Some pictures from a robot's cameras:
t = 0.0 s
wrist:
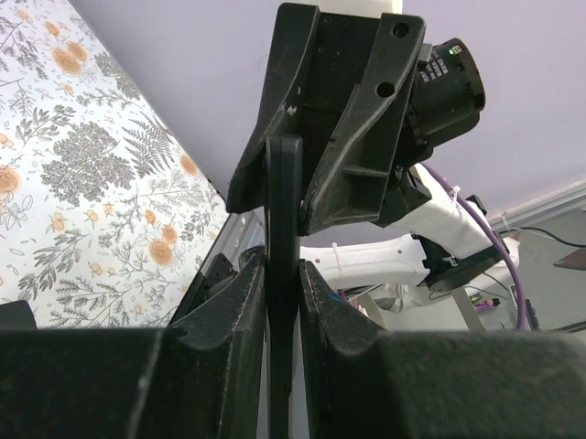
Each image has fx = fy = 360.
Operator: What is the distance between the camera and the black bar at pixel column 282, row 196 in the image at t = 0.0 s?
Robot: 11.9 cm
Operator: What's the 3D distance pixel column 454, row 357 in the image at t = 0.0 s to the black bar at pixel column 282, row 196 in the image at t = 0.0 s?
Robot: 9.0 cm
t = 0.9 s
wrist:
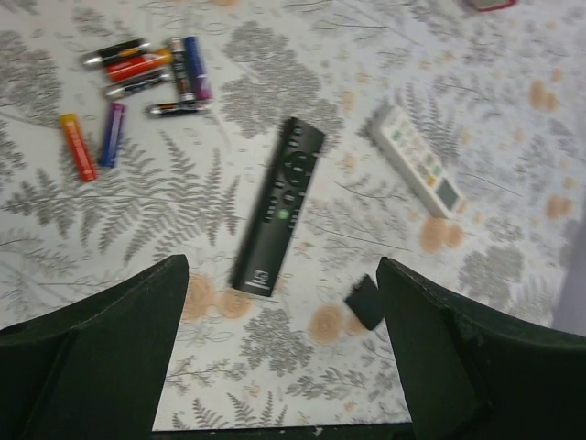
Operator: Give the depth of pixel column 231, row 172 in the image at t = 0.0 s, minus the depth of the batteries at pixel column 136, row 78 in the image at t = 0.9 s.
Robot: 49.7 cm
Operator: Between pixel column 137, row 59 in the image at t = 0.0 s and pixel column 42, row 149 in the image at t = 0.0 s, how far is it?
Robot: 31.7 cm
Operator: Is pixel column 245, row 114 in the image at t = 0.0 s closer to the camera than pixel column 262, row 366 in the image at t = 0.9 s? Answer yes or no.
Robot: no
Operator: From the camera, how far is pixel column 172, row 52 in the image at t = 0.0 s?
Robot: 63.4 cm
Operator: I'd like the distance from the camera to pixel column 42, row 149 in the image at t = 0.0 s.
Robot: 41.0 cm
